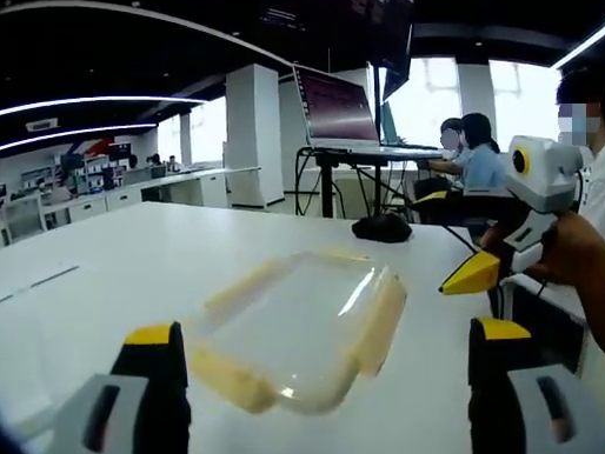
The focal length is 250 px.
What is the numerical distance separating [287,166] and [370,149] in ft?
15.39

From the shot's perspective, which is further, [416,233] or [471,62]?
[471,62]

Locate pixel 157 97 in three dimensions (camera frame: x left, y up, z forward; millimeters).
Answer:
(3015, 2519, 3876)

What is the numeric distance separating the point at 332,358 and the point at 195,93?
5832 millimetres

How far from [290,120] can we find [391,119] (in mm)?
3985

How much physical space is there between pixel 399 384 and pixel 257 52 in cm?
437.3

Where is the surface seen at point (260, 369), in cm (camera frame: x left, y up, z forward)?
(3.1, -10.1, 15.4)

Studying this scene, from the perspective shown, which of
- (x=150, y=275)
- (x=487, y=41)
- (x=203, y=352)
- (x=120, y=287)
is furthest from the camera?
(x=487, y=41)

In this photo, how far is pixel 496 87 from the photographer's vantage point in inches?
112.22

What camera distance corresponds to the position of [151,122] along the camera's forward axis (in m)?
5.10

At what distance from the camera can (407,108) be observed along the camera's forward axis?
12.612ft

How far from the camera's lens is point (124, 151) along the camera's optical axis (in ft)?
12.99

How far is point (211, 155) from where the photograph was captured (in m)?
5.09

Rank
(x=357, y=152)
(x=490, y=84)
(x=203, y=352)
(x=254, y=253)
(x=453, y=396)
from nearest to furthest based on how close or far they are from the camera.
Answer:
(x=453, y=396)
(x=203, y=352)
(x=254, y=253)
(x=357, y=152)
(x=490, y=84)

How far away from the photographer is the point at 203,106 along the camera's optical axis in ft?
16.11

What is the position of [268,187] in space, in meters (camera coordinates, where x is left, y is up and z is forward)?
(0.585, 0.675, 4.236)

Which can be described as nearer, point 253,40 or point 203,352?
point 203,352

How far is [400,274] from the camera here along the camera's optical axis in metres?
0.27

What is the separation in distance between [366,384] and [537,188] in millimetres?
214

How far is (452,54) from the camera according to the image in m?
3.02

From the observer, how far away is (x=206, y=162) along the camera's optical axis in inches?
203.32

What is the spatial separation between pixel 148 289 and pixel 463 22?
13.577 ft

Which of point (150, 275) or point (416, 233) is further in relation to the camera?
point (416, 233)
